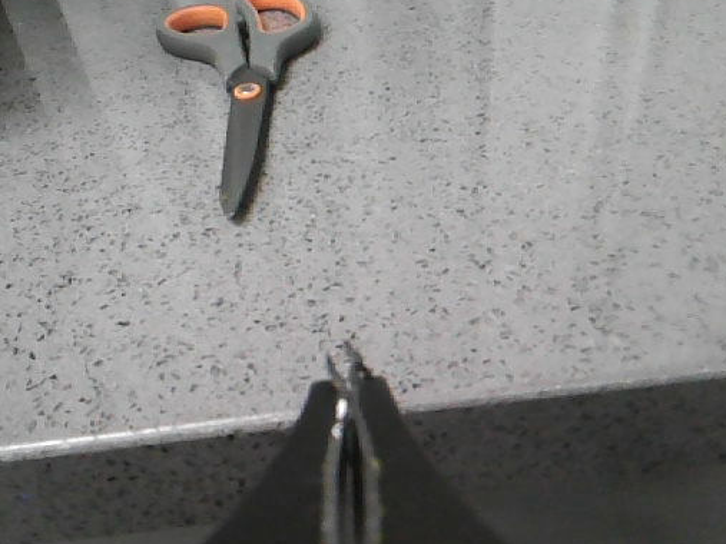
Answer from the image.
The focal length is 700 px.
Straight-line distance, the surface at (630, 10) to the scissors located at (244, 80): 8 in.
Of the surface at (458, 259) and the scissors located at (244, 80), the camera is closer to the surface at (458, 259).
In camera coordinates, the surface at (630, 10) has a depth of 13 in.
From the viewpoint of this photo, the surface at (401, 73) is 12 in away.
